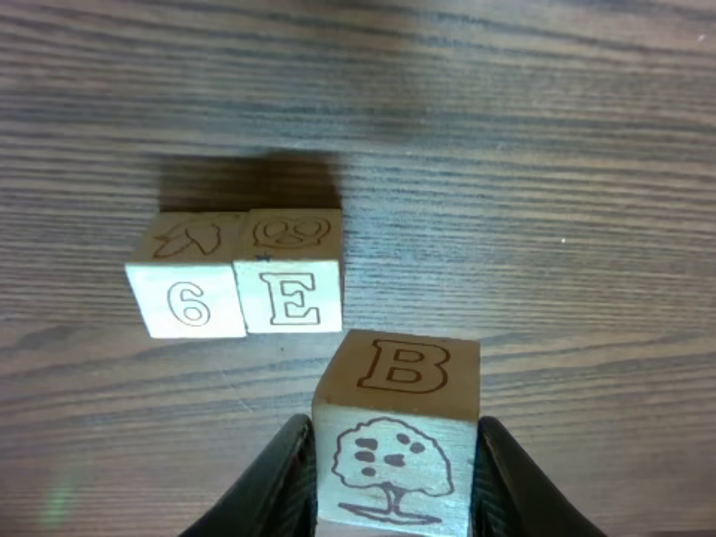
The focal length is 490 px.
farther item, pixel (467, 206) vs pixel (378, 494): Pixel (467, 206).
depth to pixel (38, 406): 0.226m.
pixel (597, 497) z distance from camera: 0.279m.
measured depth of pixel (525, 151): 0.149m.
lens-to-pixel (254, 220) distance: 0.157m.
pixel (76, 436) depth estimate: 0.240m.
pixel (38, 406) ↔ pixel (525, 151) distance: 0.232m.
